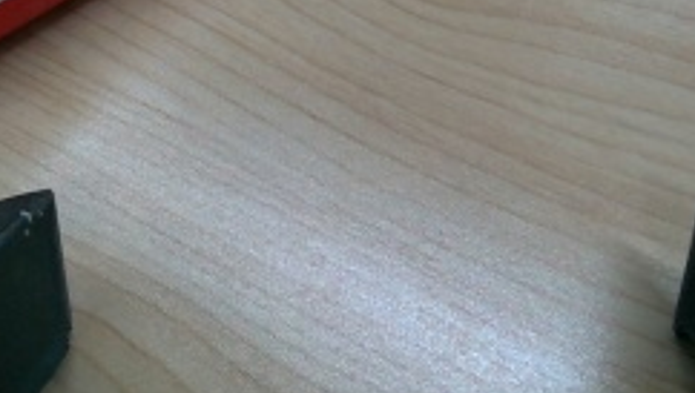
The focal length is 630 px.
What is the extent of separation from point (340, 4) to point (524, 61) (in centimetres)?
3.8

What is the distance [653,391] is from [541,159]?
4.1 centimetres

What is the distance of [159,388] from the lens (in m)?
0.093

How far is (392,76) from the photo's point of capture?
11.8 cm

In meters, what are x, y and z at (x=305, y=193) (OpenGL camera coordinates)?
(-0.007, 0.001, -0.108)

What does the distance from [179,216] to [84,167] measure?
0.020m

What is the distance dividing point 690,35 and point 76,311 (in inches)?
4.91

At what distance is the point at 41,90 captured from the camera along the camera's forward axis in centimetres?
11.4

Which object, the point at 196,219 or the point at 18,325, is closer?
the point at 18,325

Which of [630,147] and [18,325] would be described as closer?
[18,325]

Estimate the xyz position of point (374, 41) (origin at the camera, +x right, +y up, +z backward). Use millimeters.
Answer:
(5, 30, -122)

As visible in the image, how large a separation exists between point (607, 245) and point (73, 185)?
0.300ft

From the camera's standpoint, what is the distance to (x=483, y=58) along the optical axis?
121 mm

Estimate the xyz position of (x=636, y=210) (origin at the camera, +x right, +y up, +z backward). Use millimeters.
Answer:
(49, -2, -109)

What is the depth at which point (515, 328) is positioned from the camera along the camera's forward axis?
10.0 centimetres

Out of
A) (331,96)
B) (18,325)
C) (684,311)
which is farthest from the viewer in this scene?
(331,96)

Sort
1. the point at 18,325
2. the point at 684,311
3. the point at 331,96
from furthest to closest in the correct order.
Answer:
the point at 331,96 → the point at 684,311 → the point at 18,325

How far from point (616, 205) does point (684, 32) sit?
0.043 m

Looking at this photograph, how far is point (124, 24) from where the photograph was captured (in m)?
0.121

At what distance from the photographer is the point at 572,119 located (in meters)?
0.116

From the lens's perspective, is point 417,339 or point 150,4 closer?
point 417,339

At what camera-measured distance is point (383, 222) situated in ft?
0.348

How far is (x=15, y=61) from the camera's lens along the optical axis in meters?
0.117
